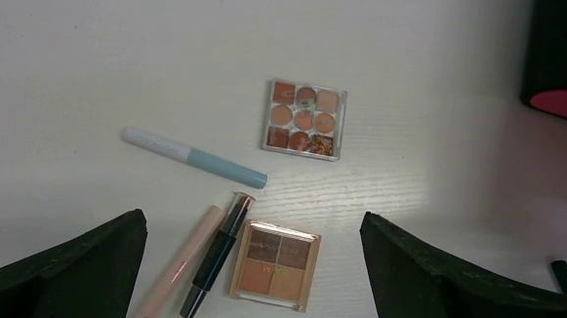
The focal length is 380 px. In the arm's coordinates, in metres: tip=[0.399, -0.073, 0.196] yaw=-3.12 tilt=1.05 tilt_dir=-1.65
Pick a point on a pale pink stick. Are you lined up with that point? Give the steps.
Pale pink stick: pixel (209, 225)
Going straight down, the gripper lands at: (224, 229)
Offset right in the image ≈ -0.012 m
Offset up in the image ≈ 0.002 m
Image right, in the arm's axes = (cos(yaw), sin(yaw)) = (cos(-3.12), sin(-3.12)) = (-1.000, -0.022)
Image up, in the arm's axes = (-sin(yaw), cos(yaw)) = (0.022, -1.000)
Move = offset right × image right + offset up × image up = -0.012 × (-1.000, -0.022) + 0.002 × (0.022, -1.000) = (0.012, -0.002) m
Target = tip + move = (0.399, -0.073) + (0.012, -0.002) = (0.411, -0.075) m
Length of the move = √(0.012² + (-0.002)²) = 0.012 m
Lined up (within 0.02 m)? 0.012 < 0.02, so yes
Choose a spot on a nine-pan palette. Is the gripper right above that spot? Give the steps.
Nine-pan palette: pixel (303, 122)
Going straight down, the gripper lands at: (224, 229)
Offset right in the image ≈ 0.070 m
Offset up in the image ≈ 0.095 m
Image right, in the arm's axes = (cos(yaw), sin(yaw)) = (cos(-3.12), sin(-3.12)) = (-1.000, -0.022)
Image up, in the arm's axes = (-sin(yaw), cos(yaw)) = (0.022, -1.000)
Move = offset right × image right + offset up × image up = 0.070 × (-1.000, -0.022) + 0.095 × (0.022, -1.000) = (-0.068, -0.097) m
Target = tip + move = (0.399, -0.073) + (-0.068, -0.097) = (0.331, -0.170) m
Length of the move = √((-0.068)² + (-0.097)²) = 0.118 m
Lined up (within 0.02 m)? 0.118 ≥ 0.02, so no
